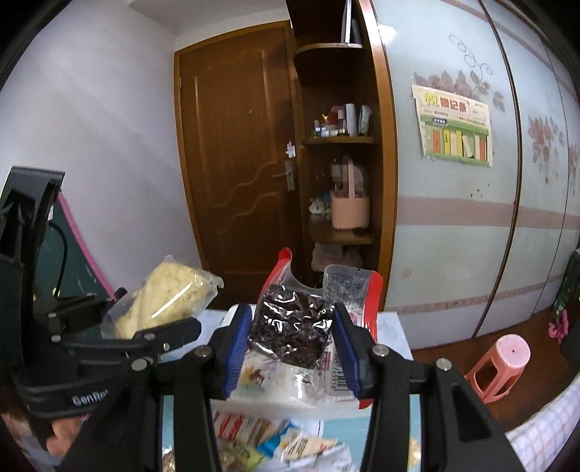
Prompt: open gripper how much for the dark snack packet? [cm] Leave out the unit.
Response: 3.9

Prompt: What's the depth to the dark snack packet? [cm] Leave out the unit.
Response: 10.6

